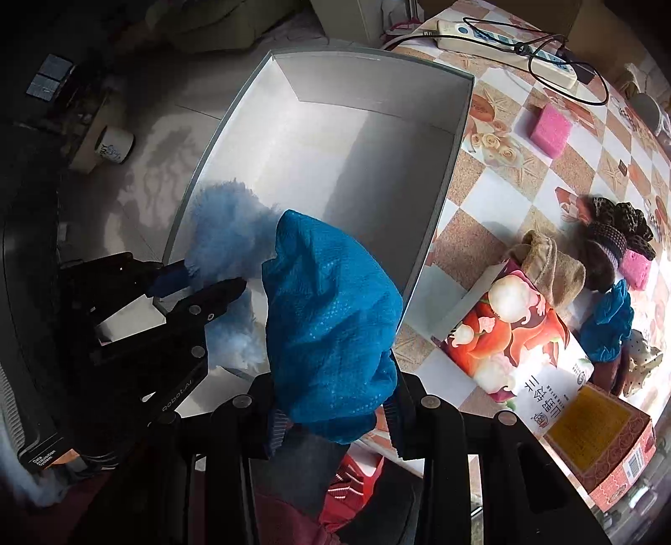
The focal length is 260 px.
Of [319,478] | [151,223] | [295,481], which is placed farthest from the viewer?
[151,223]

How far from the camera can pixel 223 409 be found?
7.2 centimetres

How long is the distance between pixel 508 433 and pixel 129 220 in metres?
1.741

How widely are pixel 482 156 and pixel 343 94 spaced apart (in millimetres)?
170

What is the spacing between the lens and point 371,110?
0.812 ft

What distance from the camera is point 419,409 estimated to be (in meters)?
0.075

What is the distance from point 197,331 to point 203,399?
1.163 m

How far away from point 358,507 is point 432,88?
82.4 cm

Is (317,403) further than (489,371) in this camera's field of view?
No

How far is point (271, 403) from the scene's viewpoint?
0.079 metres

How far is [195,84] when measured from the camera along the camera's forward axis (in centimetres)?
103.9

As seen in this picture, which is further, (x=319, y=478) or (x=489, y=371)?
(x=319, y=478)

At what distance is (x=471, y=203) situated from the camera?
230mm

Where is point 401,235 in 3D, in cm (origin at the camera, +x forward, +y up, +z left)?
(24.4, 5.0, -6.2)

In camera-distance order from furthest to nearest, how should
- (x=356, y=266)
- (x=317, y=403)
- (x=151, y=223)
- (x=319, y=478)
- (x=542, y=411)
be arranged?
(x=151, y=223) → (x=319, y=478) → (x=542, y=411) → (x=356, y=266) → (x=317, y=403)

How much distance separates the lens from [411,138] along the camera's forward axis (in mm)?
240

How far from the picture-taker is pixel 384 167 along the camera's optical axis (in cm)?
24.7

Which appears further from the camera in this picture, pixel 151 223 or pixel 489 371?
pixel 151 223

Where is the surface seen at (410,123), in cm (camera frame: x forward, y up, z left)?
(23.9, 18.2, -8.1)

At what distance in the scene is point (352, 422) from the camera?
7.3 cm

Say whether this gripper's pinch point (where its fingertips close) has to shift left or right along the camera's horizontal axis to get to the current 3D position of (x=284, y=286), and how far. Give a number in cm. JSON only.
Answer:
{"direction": "left", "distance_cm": 2.1}

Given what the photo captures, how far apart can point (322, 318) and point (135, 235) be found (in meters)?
1.565

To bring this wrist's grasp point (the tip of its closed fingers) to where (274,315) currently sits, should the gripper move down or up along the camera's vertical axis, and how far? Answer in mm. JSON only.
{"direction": "up", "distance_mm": 26}

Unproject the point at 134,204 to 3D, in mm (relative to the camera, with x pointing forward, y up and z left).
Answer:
(1129, 485, 1211)

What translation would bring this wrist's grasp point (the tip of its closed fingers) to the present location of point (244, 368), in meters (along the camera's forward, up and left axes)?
(0.053, -0.026, 0.073)

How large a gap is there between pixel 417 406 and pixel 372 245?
191mm

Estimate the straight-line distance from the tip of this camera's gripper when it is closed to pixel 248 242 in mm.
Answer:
85
